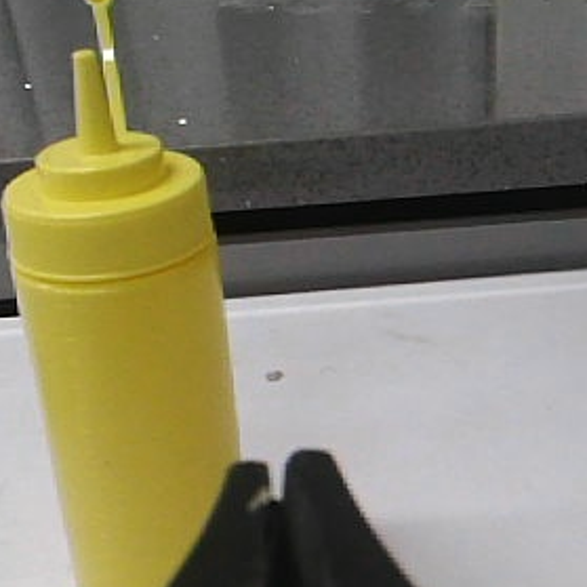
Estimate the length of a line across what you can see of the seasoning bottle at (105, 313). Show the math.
Physical span ≈ 6.0 cm
Opposite edges: (27, 329), (221, 290)
Span in pixels = √((221 − 27)² + (329 − 290)²) = 198 px
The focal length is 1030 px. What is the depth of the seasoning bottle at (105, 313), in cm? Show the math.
Depth = focal length × physical span ÷ span in pixels = 1030 × 6.0 ÷ 198 = 31.2 cm
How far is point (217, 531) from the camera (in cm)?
9.4
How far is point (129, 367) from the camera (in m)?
0.304
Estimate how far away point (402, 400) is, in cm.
48.8
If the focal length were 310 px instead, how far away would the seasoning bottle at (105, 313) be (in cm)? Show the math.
Depth = focal length × physical span ÷ span in pixels = 310 × 6.0 ÷ 198 = 9.4 cm
